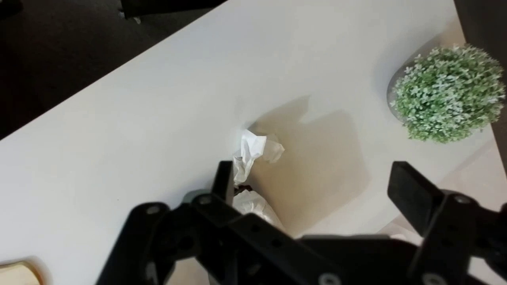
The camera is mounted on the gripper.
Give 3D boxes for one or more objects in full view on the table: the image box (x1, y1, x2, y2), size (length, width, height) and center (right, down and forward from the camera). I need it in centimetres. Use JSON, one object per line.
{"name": "green potted plant", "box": [388, 46, 505, 143], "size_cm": [10.7, 10.0, 11.7], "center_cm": [22.7, -6.5, 37.7]}

